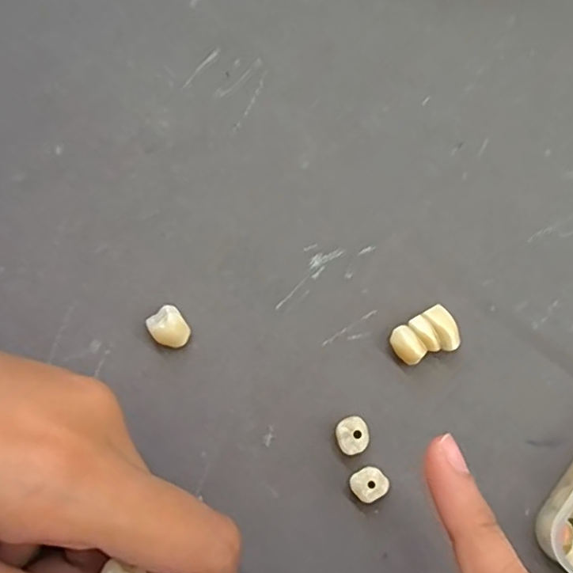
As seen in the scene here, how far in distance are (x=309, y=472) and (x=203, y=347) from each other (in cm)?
5.0

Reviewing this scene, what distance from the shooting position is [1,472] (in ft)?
0.374

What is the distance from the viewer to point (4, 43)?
0.209 m

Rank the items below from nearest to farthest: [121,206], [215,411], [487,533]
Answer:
[487,533] < [215,411] < [121,206]

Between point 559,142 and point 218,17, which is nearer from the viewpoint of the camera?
point 559,142

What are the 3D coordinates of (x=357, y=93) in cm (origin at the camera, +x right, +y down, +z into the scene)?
(2.5, -6.8, 19.7)

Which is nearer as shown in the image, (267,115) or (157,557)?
(157,557)

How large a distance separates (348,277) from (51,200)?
103 millimetres

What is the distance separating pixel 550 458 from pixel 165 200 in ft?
0.482

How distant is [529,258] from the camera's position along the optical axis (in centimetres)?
17.9

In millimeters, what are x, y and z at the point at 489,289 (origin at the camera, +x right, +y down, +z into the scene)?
(66, 1, 176)

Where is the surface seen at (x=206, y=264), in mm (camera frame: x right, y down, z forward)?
(-26, -7, 185)

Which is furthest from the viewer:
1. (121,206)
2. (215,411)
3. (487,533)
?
(121,206)

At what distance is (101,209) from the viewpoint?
191 mm

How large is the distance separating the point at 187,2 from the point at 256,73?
0.039m

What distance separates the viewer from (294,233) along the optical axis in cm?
18.3

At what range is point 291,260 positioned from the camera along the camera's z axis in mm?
181

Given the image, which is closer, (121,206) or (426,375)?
(426,375)

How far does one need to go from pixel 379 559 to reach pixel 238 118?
149mm

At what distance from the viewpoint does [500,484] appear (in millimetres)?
162

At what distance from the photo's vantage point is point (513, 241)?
18.0 cm

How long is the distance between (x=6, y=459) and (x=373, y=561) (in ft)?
0.333

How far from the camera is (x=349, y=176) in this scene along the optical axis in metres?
0.188
